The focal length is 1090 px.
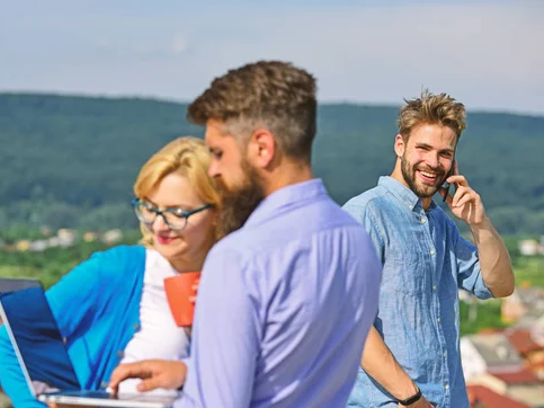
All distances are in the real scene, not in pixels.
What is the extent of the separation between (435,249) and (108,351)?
1.21m

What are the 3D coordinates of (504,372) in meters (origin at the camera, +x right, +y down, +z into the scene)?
(12.83, 9.32, 60.53)

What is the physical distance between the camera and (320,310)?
153 cm

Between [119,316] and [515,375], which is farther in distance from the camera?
[515,375]

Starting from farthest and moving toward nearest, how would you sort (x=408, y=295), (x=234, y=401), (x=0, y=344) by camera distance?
(x=408, y=295)
(x=0, y=344)
(x=234, y=401)

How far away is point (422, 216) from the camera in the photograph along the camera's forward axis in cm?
281

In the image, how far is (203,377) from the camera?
4.85 ft

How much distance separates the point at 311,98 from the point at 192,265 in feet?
1.41

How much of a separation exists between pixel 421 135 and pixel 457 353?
57 cm

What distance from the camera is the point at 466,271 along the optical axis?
9.71ft

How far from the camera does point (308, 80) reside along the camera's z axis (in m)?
1.57

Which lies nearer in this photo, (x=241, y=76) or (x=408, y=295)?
(x=241, y=76)

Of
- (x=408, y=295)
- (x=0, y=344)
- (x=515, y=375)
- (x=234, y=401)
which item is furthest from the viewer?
(x=515, y=375)

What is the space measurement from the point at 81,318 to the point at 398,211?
45.3 inches

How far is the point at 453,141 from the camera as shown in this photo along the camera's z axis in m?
2.81

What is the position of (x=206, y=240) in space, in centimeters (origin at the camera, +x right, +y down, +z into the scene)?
(-11, 6, 182)

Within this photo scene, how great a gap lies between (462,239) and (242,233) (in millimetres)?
1593

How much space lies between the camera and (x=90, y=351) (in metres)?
1.81

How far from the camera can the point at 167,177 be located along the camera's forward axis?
1775 millimetres

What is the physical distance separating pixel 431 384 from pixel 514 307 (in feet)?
241

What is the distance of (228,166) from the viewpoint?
5.12 feet

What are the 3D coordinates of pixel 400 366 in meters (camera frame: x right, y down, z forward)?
(0.31, 0.39, 2.61)
